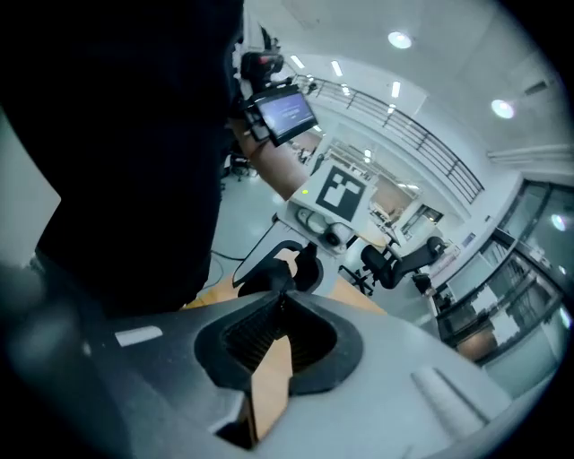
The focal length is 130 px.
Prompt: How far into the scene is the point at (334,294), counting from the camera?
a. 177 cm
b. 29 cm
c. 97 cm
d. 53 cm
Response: d

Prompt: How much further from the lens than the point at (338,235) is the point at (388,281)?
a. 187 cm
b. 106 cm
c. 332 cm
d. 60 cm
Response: b

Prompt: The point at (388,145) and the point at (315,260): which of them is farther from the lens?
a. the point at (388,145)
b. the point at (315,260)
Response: a

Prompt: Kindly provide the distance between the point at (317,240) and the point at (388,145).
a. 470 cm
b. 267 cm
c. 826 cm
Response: a

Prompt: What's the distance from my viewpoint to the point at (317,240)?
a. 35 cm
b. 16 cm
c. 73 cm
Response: b

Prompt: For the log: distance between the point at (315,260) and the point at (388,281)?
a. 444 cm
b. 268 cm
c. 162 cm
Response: c

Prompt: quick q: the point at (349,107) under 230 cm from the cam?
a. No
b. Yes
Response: a

